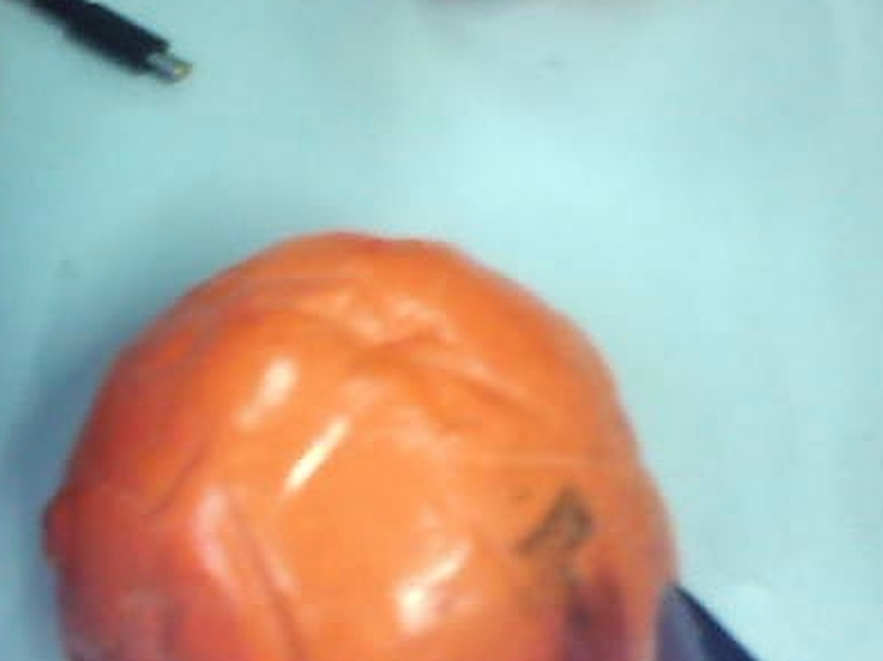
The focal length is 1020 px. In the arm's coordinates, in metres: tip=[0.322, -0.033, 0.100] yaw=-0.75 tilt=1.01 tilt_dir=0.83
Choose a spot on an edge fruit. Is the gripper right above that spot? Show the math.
Edge fruit: at (361, 494)
Spot straight below the gripper: (262, 610)
Gap right in the picture ≈ 0.009 m
Gap up in the picture ≈ 0.011 m
Picture right, in the arm's axes = (cos(yaw), sin(yaw)) = (cos(-0.75), sin(-0.75)) = (0.732, -0.682)
Picture up, in the arm's axes = (-sin(yaw), cos(yaw)) = (0.682, 0.732)
Move = gap right × picture right + gap up × picture up = 0.009 × (0.732, -0.682) + 0.011 × (0.682, 0.732) = (0.014, 0.002) m
New position = tip + move = (0.322, -0.033) + (0.014, 0.002) = (0.336, -0.031) m
Length of the move = √(0.014² + 0.002²) = 0.014 m
Lined up (within 0.02 m)? 0.014 < 0.02, so yes
